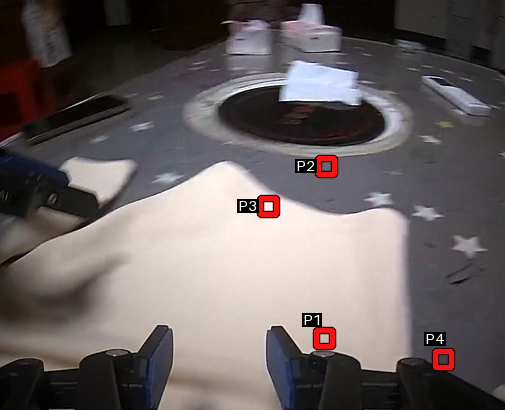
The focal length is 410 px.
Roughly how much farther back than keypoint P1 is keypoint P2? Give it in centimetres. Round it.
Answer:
19 cm
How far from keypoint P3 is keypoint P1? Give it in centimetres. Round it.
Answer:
14 cm
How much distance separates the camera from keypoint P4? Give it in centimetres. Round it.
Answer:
22 cm
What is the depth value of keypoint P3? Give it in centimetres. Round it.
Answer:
34 cm
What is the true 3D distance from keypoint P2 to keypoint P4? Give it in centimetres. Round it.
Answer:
24 cm
